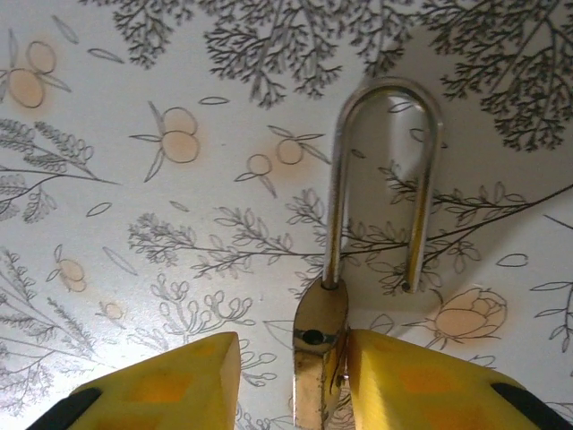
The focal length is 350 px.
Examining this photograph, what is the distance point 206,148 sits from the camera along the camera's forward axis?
9.4cm

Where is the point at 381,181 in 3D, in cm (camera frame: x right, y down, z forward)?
(2.3, -0.8, 8.8)

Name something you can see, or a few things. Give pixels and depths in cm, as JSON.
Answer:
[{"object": "brass padlock", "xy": [320, 358], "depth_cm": 8.2}]

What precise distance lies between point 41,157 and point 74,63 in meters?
0.033

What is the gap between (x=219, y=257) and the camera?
0.350 ft

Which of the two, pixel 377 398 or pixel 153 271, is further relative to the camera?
pixel 153 271

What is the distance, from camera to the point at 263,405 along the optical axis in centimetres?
12.8

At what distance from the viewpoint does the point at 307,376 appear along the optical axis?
0.085 m

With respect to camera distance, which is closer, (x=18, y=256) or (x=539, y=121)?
(x=539, y=121)

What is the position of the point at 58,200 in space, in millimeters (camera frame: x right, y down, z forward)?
(-74, -5, 111)

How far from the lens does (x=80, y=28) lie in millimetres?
88

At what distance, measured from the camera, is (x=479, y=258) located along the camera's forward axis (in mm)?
90

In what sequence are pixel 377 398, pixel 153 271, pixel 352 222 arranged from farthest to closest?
pixel 153 271 > pixel 352 222 > pixel 377 398

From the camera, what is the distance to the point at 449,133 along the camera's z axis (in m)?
0.080

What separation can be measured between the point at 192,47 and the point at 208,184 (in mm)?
35

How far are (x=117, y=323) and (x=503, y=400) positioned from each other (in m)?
0.122

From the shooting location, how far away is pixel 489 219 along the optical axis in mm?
86

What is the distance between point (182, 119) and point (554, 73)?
0.281ft
